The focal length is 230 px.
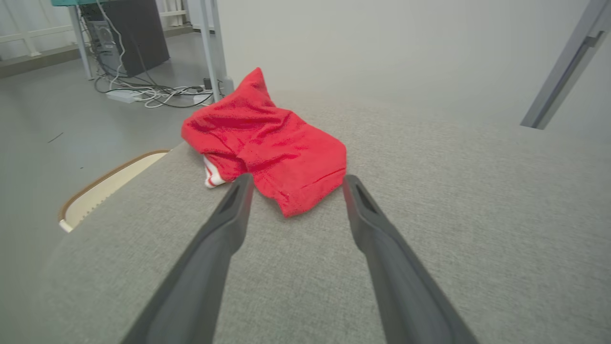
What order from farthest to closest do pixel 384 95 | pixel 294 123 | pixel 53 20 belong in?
1. pixel 53 20
2. pixel 384 95
3. pixel 294 123

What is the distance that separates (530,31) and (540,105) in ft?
0.63

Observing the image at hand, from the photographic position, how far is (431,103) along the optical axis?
664 mm

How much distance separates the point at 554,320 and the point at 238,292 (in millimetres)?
215

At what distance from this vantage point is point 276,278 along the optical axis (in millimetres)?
168

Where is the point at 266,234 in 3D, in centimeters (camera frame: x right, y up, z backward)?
(-3.1, -5.8, -19.5)

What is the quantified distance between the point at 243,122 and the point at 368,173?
0.15 meters

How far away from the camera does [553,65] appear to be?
0.52m

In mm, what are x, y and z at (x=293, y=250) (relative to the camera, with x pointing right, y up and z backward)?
(-8, -67, -184)

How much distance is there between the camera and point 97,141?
1051mm

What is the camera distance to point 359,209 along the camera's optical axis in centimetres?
8.2

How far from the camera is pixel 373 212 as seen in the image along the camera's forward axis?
0.08 m

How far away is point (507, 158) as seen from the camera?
0.901ft

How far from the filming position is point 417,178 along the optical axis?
242mm

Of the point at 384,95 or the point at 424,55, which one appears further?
the point at 384,95

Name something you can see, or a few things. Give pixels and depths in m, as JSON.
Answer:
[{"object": "garment", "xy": [267, 143], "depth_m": 0.263}]

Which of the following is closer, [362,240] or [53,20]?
[362,240]

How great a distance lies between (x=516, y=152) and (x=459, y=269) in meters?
0.22
